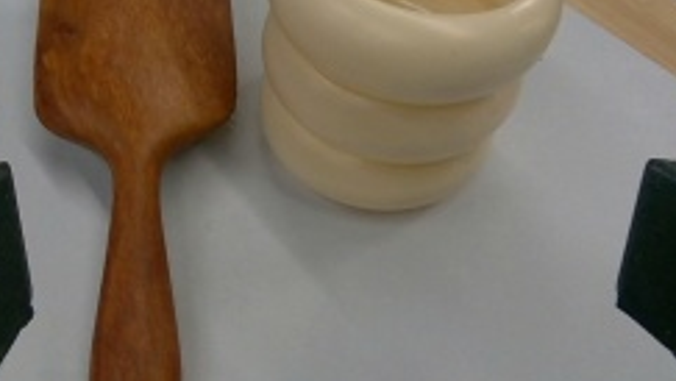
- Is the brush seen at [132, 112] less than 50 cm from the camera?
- yes
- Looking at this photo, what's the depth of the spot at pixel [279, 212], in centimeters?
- 25 cm
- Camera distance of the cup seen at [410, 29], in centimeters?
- 18 cm
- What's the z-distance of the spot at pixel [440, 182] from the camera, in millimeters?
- 249 mm
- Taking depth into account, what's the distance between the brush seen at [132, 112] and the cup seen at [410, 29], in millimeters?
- 111 mm
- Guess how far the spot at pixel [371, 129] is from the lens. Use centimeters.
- 22 cm
